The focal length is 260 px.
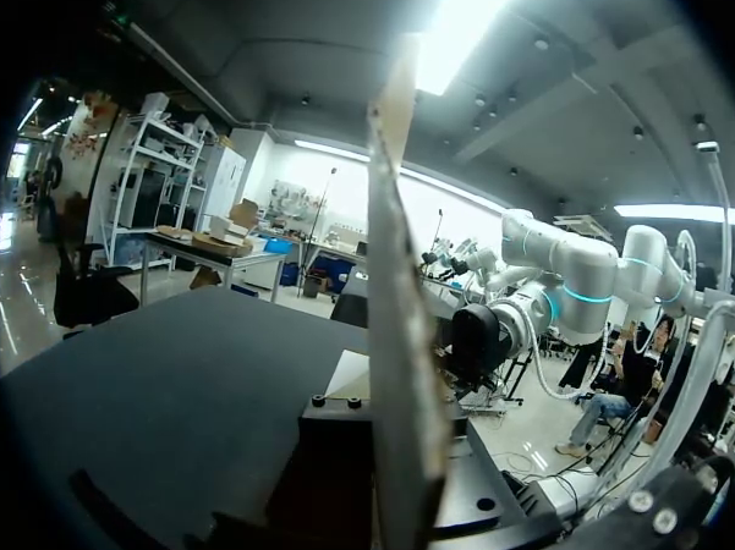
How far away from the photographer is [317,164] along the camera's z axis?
14.841 ft

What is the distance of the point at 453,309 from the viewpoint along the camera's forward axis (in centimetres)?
150.6

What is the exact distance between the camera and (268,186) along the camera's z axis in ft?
14.632

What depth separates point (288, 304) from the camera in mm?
3205

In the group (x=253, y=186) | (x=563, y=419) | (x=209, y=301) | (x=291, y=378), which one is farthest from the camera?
(x=253, y=186)

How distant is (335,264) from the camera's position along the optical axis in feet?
13.711

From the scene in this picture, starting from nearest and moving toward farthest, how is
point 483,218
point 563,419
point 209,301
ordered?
point 209,301 < point 563,419 < point 483,218

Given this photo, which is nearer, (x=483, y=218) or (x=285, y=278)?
(x=285, y=278)

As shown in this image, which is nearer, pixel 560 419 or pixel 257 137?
pixel 560 419

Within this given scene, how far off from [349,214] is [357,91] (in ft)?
7.343

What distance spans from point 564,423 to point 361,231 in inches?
164.98

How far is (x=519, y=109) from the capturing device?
200.9cm

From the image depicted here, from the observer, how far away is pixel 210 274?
1804 mm

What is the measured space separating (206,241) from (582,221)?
4.854 m

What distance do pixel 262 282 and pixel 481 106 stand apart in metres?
3.862

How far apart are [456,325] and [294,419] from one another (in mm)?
265

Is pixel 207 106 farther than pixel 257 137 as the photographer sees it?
No

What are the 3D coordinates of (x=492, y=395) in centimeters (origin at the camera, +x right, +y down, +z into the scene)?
(90.8, 88.4, 158.3)

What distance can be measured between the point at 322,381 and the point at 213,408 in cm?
20.1

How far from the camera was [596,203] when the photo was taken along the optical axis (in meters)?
3.583

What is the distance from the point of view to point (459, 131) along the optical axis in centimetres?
357.1

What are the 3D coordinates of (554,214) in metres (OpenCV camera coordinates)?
(4.239, -1.439, 4.641)

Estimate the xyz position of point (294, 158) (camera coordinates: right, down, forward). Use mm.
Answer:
(-1427, -2245, 4458)
